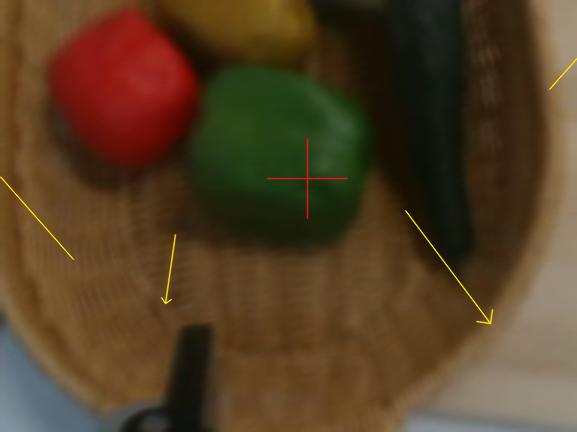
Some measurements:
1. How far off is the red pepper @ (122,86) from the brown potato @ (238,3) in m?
Roughly 0.071 m
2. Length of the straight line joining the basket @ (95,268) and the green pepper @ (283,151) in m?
Roughly 0.115 m
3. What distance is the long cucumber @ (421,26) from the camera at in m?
Roughly 0.419 m
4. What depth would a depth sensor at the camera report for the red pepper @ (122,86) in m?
Roughly 0.421 m
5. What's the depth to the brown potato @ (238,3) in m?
Roughly 0.440 m
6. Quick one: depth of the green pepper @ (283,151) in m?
Roughly 0.408 m
